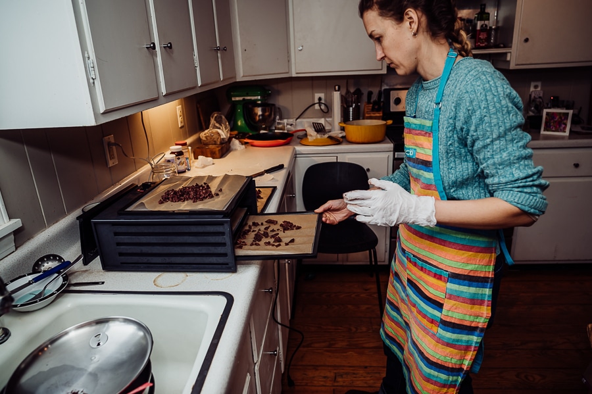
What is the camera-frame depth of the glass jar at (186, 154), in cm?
209.6
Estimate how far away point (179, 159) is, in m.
1.990
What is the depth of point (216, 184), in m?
1.205
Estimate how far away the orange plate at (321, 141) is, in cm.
264.6
